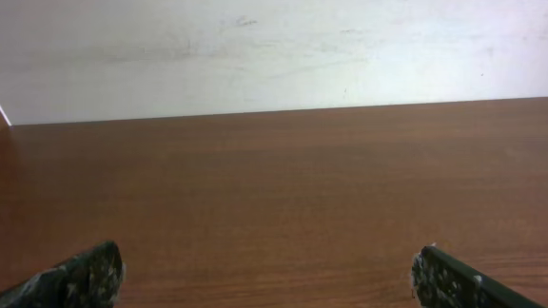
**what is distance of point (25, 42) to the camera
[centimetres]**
I'd say 56.6cm.

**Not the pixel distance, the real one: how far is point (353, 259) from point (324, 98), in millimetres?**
I'd say 385mm.

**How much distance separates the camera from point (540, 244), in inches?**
Looks like 12.0in.

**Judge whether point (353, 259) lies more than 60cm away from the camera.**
no

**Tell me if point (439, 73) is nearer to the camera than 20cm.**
no

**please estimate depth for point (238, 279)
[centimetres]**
It's about 29.1cm away.

